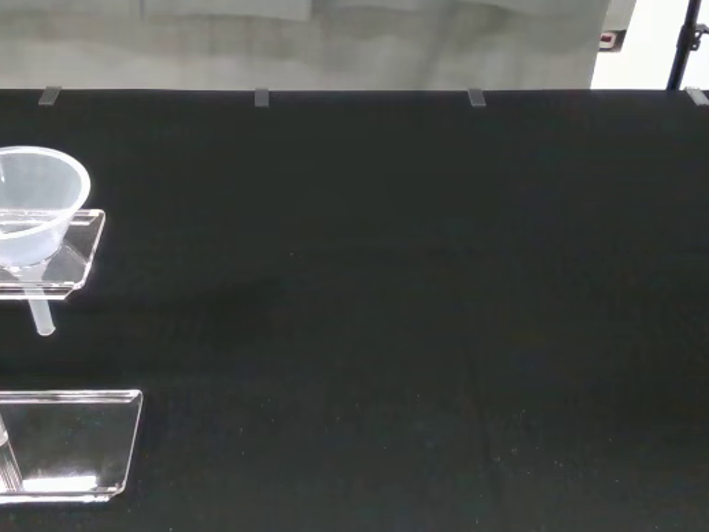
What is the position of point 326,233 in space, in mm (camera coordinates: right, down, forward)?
(-28, -33, 831)

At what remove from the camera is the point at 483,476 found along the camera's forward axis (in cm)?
60.6

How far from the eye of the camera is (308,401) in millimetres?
654

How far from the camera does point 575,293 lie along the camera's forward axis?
2.544 feet

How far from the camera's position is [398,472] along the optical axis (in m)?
0.605

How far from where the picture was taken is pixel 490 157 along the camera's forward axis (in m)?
0.956

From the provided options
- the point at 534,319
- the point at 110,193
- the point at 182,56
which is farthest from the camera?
the point at 182,56

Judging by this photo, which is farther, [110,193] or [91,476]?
[110,193]

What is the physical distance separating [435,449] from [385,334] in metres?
0.127

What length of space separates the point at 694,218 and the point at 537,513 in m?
0.430

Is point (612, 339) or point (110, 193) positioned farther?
point (110, 193)

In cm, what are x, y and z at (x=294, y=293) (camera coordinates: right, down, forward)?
(-5.4, 2.5, 75.6)

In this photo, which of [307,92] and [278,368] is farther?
[307,92]

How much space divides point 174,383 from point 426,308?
0.761 feet

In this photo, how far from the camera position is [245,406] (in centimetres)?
64.6

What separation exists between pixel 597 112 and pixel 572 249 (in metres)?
0.292

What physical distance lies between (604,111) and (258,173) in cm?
44.4

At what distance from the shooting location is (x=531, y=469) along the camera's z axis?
61.4 centimetres

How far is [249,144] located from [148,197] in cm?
15.0

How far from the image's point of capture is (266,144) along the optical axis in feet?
3.149

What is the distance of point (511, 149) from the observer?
3.185 ft

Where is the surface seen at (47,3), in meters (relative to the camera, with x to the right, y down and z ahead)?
(-0.450, -0.386, 1.231)

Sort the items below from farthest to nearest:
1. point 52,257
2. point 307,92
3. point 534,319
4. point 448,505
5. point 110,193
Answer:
point 307,92 → point 110,193 → point 534,319 → point 448,505 → point 52,257
